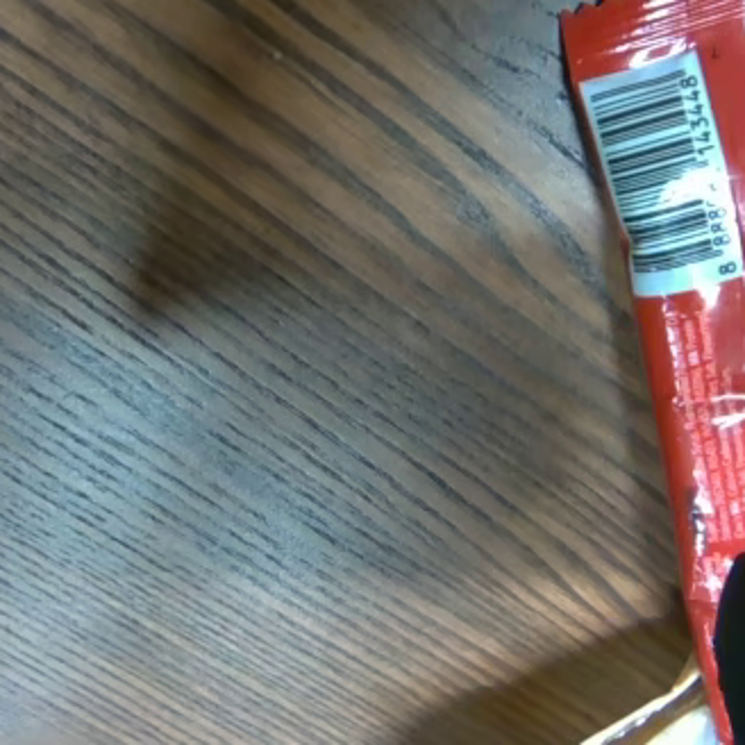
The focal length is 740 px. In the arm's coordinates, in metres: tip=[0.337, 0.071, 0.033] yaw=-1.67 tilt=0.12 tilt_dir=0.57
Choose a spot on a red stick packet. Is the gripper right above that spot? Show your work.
Red stick packet: at (698, 53)
Spot straight below the gripper: (327, 443)
Offset right in the picture ≈ 0.051 m
Offset up in the picture ≈ 0.066 m
Picture right, in the arm's axes = (cos(yaw), sin(yaw)) = (cos(-1.67), sin(-1.67)) = (-0.099, -0.995)
Picture up, in the arm's axes = (-sin(yaw), cos(yaw)) = (0.995, -0.099)
Move = offset right × picture right + offset up × picture up = 0.051 × (-0.099, -0.995) + 0.066 × (0.995, -0.099) = (0.061, -0.057) m
Target = tip + move = (0.337, 0.071) + (0.061, -0.057) = (0.398, 0.014) m
Length of the move = √(0.061² + (-0.057)²) = 0.083 m
Lined up (within 0.02 m)? 0.083 ≥ 0.02, so no
